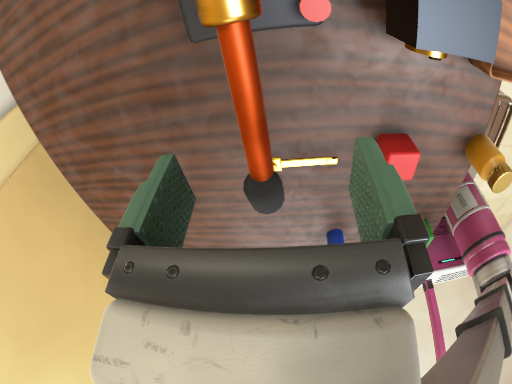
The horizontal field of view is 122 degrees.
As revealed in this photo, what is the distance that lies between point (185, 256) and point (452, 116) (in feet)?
1.258

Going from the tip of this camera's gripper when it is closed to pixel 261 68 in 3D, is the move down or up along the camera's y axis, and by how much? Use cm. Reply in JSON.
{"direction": "up", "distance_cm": 13.0}

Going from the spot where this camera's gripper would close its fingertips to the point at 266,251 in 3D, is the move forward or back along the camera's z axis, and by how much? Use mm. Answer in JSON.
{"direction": "back", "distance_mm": 63}

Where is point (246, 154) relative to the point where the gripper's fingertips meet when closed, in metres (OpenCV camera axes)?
(-0.011, -0.012, 0.022)

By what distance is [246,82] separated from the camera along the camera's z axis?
0.116 meters

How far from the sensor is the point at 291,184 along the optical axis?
0.384 metres

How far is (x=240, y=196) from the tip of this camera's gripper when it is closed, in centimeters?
28.5

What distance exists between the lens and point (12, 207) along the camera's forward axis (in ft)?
1.146

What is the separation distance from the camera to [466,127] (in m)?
0.262

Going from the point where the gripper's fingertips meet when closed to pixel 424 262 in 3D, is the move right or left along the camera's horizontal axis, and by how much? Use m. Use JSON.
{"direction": "right", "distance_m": 0.048}

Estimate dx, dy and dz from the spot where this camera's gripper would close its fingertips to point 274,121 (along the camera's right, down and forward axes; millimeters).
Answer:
(19, -80, 171)

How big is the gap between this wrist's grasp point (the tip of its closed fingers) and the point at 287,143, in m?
0.207

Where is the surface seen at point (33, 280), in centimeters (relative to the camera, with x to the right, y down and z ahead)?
(-54.9, 21.8, 38.0)

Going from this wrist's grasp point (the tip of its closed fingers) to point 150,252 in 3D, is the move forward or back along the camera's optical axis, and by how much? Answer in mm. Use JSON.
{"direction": "back", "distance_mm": 57}

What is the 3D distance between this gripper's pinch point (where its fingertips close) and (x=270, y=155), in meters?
0.028

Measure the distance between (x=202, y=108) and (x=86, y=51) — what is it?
7.44 inches

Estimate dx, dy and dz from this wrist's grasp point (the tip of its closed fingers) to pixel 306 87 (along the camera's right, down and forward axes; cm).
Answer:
(5.5, -11.3, 13.2)

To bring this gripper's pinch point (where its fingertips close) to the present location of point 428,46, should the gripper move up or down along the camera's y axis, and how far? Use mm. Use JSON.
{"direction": "up", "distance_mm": 97}

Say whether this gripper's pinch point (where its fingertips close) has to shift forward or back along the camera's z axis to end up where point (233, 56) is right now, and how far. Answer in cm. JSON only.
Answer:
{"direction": "back", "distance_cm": 2.4}

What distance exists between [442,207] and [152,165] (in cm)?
57.1
